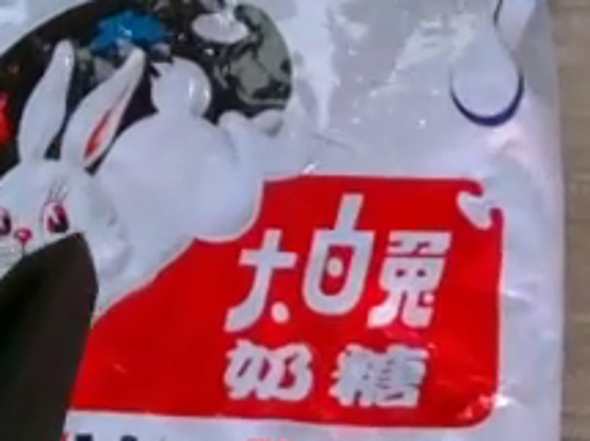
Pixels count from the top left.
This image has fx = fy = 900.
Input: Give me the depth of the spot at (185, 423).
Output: The depth is 16.1 centimeters.
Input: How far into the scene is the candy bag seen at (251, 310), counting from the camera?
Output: 15.6 centimeters from the camera.
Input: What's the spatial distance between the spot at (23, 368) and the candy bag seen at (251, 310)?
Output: ~6.1 centimeters
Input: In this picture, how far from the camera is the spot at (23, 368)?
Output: 9.9 centimeters from the camera.
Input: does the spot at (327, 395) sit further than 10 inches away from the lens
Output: no
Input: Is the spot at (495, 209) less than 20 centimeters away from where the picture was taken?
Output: yes
